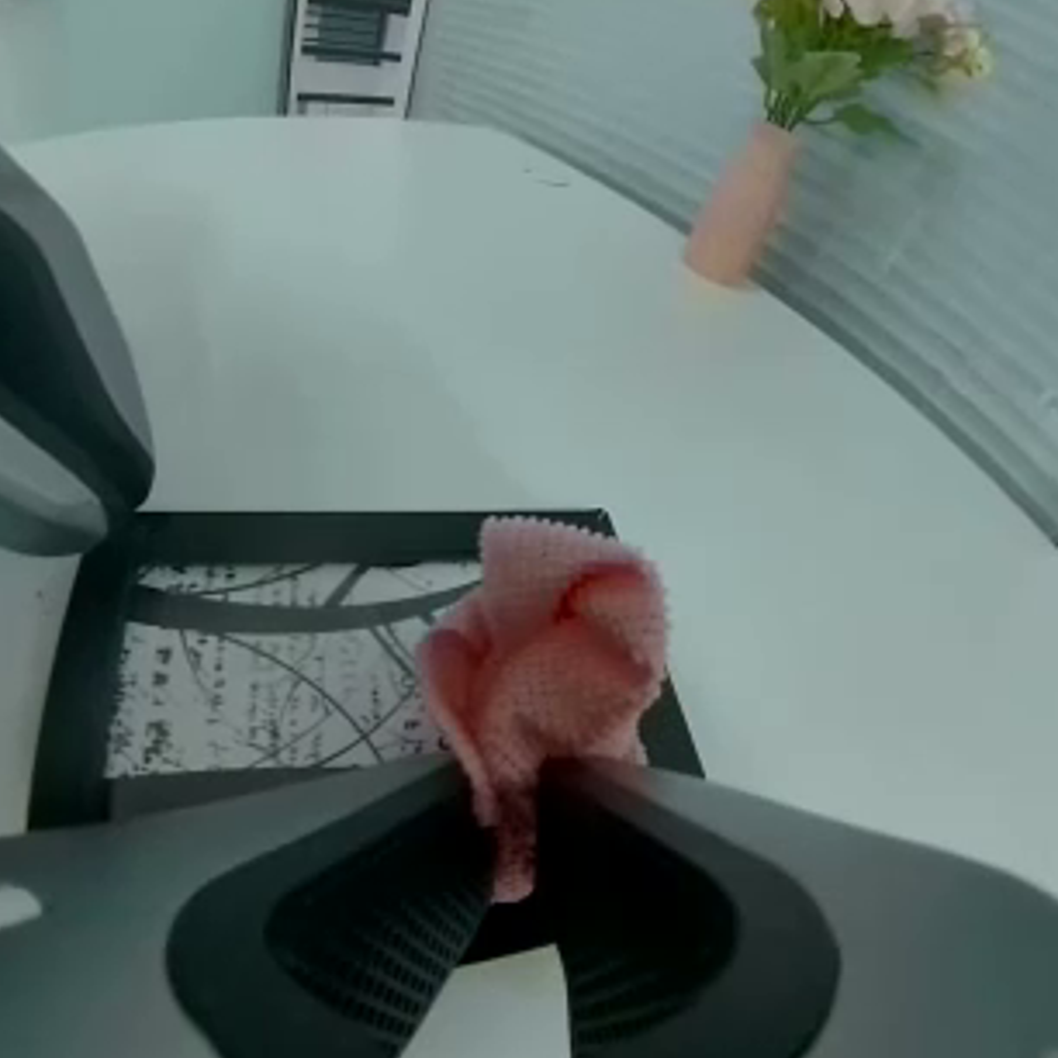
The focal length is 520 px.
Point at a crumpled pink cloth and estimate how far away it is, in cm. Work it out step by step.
Location: (551, 644)
Endpoints: (420, 679), (639, 743)
Size in pixels = sqrt((639 - 420)^2 + (743 - 679)^2) = 228 px
Physical size ≈ 4.9 cm
Depth = focal length * physical size / size in pixels = 520 * 4.9 / 228 = 11.2 cm
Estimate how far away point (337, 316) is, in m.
0.228
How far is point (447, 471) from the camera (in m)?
0.182
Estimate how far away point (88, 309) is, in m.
0.111
